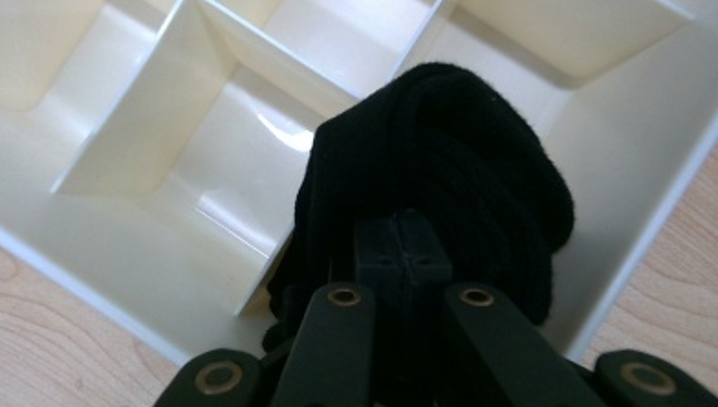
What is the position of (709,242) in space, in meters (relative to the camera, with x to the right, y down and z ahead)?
(0.131, 0.015, 0.151)

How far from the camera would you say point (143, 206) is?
0.135 meters

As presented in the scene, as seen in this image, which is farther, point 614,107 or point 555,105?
point 555,105

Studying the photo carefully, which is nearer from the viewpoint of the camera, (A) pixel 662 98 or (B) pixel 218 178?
(A) pixel 662 98

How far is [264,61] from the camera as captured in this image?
123 millimetres

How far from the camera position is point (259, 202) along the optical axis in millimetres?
146

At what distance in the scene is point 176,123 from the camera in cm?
13.2

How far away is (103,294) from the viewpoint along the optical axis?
71 millimetres

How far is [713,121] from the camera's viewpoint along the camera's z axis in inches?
2.87

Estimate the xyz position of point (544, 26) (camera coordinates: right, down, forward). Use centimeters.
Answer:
(6.1, -5.8, 13.1)

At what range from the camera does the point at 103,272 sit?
79 millimetres

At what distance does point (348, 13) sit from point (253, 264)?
0.327 ft

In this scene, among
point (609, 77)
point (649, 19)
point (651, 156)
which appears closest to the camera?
point (651, 156)

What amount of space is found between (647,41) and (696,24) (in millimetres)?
14

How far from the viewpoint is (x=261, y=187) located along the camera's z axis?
0.481 feet

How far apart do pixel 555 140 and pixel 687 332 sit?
0.088 m

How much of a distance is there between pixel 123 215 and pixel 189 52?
5.2cm
